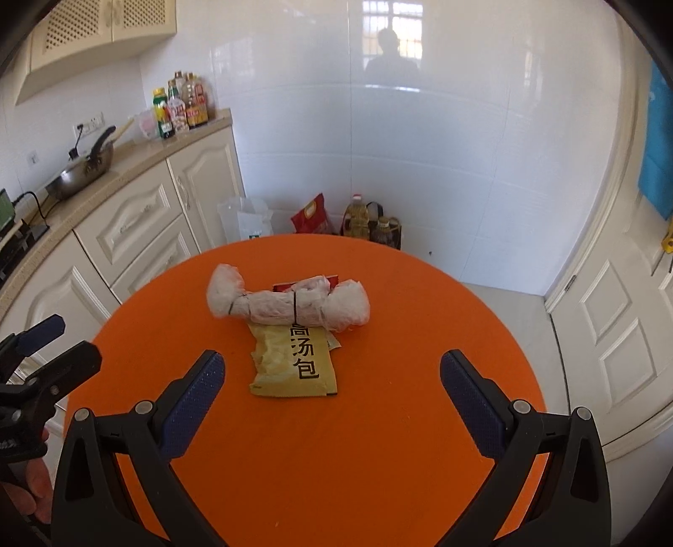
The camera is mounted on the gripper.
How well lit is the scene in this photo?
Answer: Brightly lit
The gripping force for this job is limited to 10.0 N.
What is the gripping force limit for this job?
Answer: 10.0 N
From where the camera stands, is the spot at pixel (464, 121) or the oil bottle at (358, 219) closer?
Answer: Of the spot at pixel (464, 121) and the oil bottle at (358, 219), nearest the camera position is the spot at pixel (464, 121).
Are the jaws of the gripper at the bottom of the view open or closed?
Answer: The gripper is open, with its two jaws wide apart.
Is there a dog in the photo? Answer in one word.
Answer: No
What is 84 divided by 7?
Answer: 12
